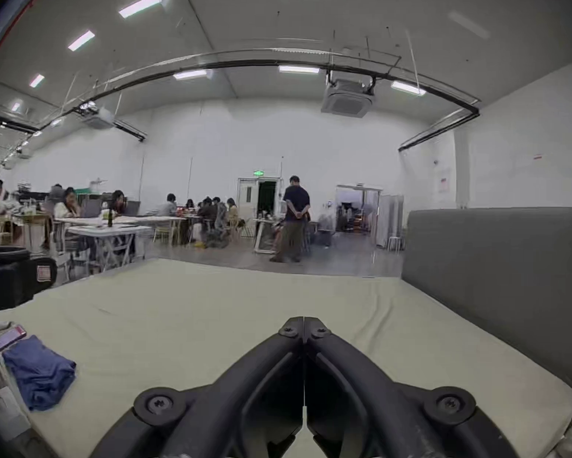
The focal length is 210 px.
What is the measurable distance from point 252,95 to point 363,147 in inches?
182.18

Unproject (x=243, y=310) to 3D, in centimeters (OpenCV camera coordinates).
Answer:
(-18.3, 34.4, 83.8)

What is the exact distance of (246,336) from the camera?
0.638m

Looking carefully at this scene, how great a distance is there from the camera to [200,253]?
4.260 meters

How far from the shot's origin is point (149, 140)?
282.09 inches

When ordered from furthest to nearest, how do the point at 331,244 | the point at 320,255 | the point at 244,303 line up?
the point at 331,244 > the point at 320,255 > the point at 244,303

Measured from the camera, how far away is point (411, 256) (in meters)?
1.239

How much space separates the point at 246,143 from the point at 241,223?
299.9 cm

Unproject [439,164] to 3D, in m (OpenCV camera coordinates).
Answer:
(6.033, -2.560, 6.540)

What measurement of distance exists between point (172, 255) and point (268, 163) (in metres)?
4.727

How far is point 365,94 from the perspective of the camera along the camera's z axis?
330.0 centimetres

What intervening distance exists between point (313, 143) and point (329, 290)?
6.887m

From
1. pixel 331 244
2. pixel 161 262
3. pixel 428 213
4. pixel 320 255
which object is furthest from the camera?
pixel 331 244

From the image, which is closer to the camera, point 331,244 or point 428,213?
point 428,213

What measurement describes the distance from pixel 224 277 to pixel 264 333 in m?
0.682

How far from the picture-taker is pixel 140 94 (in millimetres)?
5792

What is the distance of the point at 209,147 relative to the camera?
7.167m

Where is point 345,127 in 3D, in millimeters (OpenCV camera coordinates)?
(2154, -3780, 6990)

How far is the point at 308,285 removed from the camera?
1227 millimetres

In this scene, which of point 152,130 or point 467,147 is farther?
point 152,130

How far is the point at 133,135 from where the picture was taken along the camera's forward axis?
6.538 meters

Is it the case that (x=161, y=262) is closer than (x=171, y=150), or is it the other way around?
(x=161, y=262)

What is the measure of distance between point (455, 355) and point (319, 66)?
4.371 metres
